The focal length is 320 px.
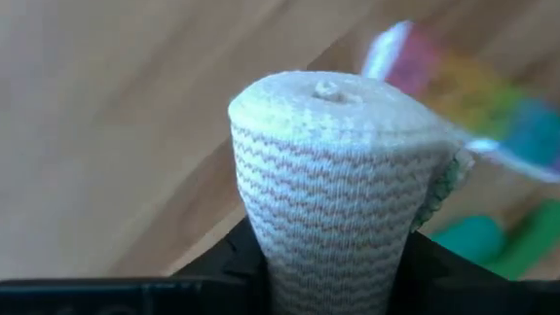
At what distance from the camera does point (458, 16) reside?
0.787 ft

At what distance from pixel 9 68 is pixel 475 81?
30.7 cm

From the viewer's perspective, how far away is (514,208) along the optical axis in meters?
0.317

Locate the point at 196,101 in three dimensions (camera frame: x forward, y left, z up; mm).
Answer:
(214, 56, 37)

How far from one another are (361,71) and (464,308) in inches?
8.24

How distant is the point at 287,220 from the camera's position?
0.213ft

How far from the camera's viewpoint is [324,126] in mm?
60

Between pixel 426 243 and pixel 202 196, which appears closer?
pixel 426 243

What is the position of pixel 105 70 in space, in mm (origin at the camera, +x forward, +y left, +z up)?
(196, 106, 53)

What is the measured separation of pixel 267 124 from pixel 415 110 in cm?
3.5

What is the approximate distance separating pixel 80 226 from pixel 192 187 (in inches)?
3.11

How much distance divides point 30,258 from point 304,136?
9.74 inches

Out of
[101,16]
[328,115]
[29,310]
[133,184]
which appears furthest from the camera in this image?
[133,184]

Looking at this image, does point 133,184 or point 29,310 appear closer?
point 29,310

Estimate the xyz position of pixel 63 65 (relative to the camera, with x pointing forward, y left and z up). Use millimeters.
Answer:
(190, 127, 54)

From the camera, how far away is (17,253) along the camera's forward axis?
0.709ft

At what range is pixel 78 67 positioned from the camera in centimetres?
19.2

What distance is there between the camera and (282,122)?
0.203 ft

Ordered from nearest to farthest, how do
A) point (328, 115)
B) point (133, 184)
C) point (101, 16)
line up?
point (328, 115) → point (101, 16) → point (133, 184)

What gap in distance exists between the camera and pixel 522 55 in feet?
0.866

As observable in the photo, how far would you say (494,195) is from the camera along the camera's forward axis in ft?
0.997

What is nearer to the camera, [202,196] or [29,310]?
[29,310]
